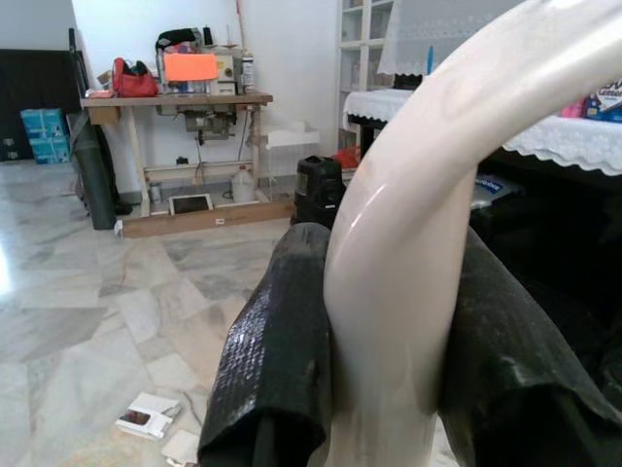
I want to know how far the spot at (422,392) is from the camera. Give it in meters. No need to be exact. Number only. 0.07
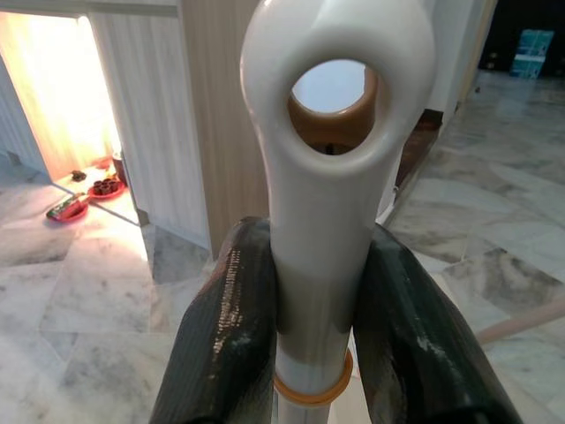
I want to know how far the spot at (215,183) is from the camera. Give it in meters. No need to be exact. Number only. 1.13
